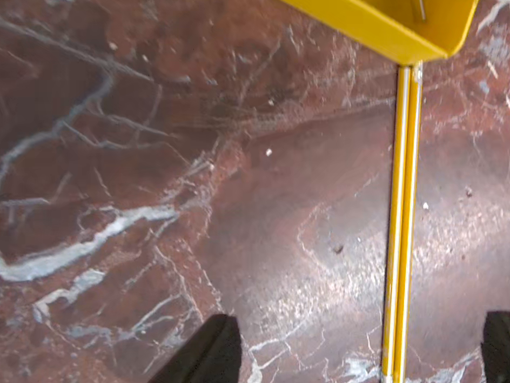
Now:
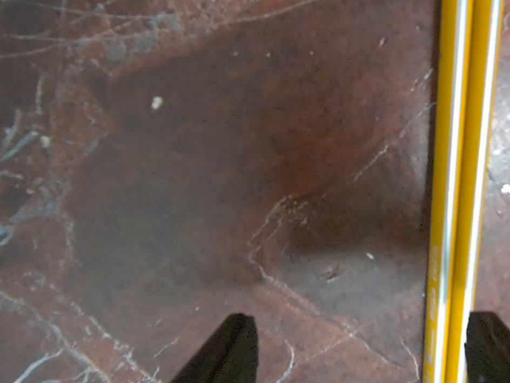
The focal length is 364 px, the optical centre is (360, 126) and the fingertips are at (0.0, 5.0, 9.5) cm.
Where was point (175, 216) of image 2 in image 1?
[265, 210]
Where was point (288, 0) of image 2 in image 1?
[333, 112]
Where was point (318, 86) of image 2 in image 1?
[341, 150]
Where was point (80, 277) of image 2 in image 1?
[205, 244]
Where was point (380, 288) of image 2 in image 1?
[363, 261]
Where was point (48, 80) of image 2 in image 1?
[222, 138]
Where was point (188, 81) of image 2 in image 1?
[285, 143]
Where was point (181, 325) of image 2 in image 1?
[253, 279]
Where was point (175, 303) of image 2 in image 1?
[253, 263]
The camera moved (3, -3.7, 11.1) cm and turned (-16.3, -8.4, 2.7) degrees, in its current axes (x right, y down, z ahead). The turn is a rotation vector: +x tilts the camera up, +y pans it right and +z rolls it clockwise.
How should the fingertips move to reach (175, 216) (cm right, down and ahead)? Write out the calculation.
Match in image 1: (265, 210)
Lens distortion: small
Corrected for the turn = (265, 210) rotated by (16.3, 8.4, -2.7) degrees = (324, 107)
Disparity in x = 324 - 175 = 149 px
Pixels from centre = 324 - 360 = -36 px
Depth = (focal length * move right - pixels from centre * move ahead) / disparity = (364 * 3 - (-36) * 11.1) / 149 = (1092 - (-399.6)) / 149 = 1491.6 / 149 = 10.0 cm
Right of the camera ~ -5.1 cm
Down from the camera ~ 2.3 cm
From the fingertips = (right, down, depth) - fingertips = (-5.1, 2.3, 10.0) - (0.0, 5.0, 9.5) = (-5.1, -2.7, 0.5) cm
Would closing now pinch that exact spot? no
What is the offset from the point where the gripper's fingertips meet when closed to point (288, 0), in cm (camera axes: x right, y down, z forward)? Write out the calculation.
Match in image 1: (333, 112)
Lens distortion: small
Corrected for the turn = (333, 112) rotated by (16.3, 8.4, -2.7) degrees = (384, 4)
Disparity in x = 384 - 288 = 96 px
Pixels from centre = 384 - 360 = 24 px
Depth = (focal length * move right - pixels from centre * move ahead) / disparity = (364 * 3 - 24 * 11.1) / 96 = (1092 - 266.4) / 96 = 825.6 / 96 = 8.6 cm
Right of the camera ~ -1.7 cm
Down from the camera ~ -2.8 cm
From the fingertips = (right, down, depth) - fingertips = (-1.7, -2.8, 8.6) - (0.0, 5.0, 9.5) = (-1.7, -7.8, -0.9) cm
Would closing now pinch that exact spot? no
